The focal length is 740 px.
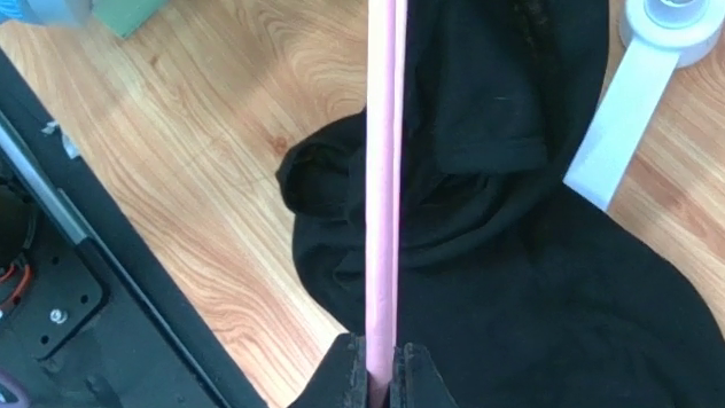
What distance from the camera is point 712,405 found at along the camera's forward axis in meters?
0.37

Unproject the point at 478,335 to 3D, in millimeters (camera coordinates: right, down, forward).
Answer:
(64, 72, 400)

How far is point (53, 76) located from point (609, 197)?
43.1 centimetres

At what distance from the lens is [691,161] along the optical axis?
0.43 meters

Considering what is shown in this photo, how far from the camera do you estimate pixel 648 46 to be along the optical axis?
435mm

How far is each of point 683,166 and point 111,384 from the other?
391 mm

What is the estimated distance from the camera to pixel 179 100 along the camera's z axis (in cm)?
55.2

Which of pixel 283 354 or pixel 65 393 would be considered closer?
pixel 283 354

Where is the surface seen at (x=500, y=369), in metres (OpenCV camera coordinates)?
(0.075, 0.090, 0.394)

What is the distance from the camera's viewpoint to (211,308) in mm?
494

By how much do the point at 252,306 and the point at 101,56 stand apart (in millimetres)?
243

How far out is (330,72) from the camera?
0.52 metres

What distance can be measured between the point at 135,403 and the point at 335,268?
0.17 m

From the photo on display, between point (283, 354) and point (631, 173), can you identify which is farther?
point (283, 354)

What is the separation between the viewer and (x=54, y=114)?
58.4 cm

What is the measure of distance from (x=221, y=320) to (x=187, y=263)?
1.95 inches

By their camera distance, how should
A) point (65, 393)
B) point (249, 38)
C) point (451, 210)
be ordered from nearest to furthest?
point (451, 210) < point (65, 393) < point (249, 38)

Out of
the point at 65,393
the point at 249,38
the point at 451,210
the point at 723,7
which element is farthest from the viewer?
the point at 249,38

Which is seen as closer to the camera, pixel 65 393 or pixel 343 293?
pixel 343 293

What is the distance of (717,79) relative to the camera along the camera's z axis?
0.44 m

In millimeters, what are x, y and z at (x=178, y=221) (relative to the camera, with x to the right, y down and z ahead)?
(-128, 13, 521)

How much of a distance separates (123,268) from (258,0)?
21.8 centimetres

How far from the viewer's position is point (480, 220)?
0.38m
